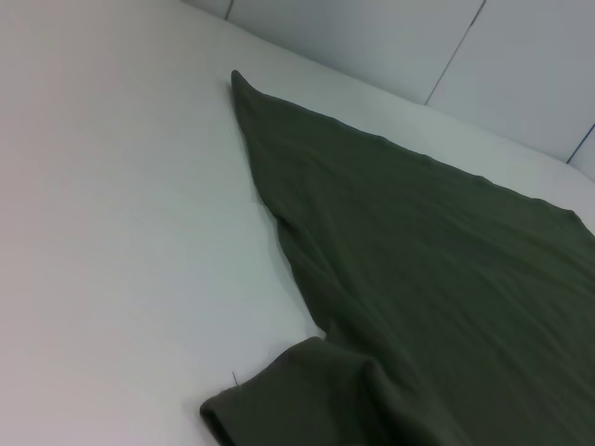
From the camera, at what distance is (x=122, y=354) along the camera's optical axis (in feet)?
0.770

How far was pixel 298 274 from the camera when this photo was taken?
35.0cm

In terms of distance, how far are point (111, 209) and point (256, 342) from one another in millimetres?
117

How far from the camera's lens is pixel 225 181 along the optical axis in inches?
16.60

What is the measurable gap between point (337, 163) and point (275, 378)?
0.335m

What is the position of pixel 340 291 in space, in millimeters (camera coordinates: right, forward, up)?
(29, 339, -39)

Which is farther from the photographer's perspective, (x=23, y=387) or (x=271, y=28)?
(x=271, y=28)

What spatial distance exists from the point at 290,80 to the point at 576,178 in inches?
25.54

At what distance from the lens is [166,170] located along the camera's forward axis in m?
0.394

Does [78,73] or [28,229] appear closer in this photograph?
[28,229]

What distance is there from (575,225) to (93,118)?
24.68 inches

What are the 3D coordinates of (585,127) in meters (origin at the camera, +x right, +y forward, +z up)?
(0.599, 1.169, 0.203)

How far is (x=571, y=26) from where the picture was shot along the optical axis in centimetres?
103.2

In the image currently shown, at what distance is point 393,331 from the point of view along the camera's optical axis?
338 millimetres

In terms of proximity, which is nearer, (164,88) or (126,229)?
(126,229)

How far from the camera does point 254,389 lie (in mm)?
250

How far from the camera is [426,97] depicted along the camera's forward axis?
1.041m

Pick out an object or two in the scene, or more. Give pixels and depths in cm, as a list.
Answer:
- bunched sleeve [297,400]: 25.4 cm
- shirt [437,279]: 43.5 cm
